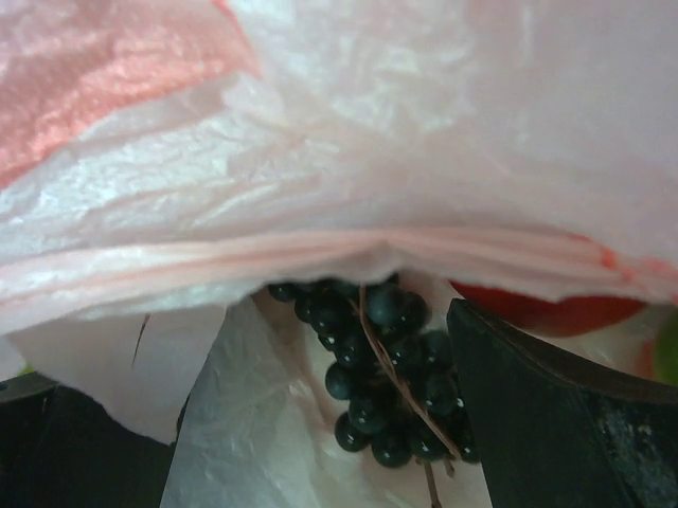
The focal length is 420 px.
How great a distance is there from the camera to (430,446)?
16.6 centimetres

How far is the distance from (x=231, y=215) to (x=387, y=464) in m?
0.12

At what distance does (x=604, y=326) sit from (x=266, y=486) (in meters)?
0.18

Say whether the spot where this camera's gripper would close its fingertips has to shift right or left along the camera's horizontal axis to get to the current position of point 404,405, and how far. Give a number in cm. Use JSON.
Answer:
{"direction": "right", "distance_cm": 3.2}

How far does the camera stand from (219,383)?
22.9cm

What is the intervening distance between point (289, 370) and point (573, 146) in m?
0.17

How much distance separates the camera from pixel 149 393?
10.5 centimetres

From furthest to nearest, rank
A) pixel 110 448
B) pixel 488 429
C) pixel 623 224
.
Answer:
1. pixel 623 224
2. pixel 488 429
3. pixel 110 448

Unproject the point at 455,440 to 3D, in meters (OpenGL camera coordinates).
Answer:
(0.045, -0.073, -0.164)

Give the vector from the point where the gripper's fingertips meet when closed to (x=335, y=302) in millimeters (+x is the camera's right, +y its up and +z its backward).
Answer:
(3, -1, -40)

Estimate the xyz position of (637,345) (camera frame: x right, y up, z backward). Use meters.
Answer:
(0.112, -0.034, -0.155)

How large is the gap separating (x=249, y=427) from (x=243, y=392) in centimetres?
1.8

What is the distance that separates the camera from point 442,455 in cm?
16.5

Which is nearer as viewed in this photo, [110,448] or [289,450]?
[110,448]

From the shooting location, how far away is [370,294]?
18.1 centimetres

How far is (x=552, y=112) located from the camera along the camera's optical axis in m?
0.17

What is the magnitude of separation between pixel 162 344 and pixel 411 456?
11.7 cm

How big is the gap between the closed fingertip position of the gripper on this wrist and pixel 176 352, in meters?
0.05

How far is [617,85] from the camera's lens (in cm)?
15.7

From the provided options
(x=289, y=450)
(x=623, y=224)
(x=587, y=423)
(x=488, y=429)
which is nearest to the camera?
(x=587, y=423)

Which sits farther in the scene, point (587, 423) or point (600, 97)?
point (600, 97)

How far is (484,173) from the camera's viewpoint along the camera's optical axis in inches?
6.92

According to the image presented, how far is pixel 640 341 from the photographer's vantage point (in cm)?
15.6

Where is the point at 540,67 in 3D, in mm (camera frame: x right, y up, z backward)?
(81, 77, -168)

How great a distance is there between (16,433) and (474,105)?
0.593ft

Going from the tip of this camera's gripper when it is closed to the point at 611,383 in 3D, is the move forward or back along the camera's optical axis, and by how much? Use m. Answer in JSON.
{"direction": "back", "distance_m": 0.077}
